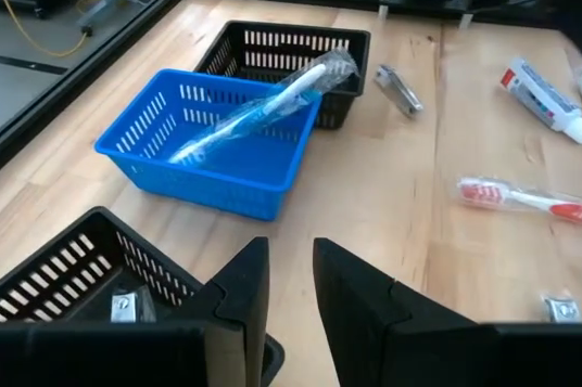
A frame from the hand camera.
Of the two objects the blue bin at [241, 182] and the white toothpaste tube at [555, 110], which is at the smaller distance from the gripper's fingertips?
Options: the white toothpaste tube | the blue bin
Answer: the blue bin
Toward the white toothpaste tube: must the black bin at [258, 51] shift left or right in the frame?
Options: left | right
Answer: right
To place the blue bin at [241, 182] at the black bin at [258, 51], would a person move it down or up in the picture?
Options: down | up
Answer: up
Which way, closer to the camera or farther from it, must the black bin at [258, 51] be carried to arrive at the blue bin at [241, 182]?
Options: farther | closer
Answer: closer
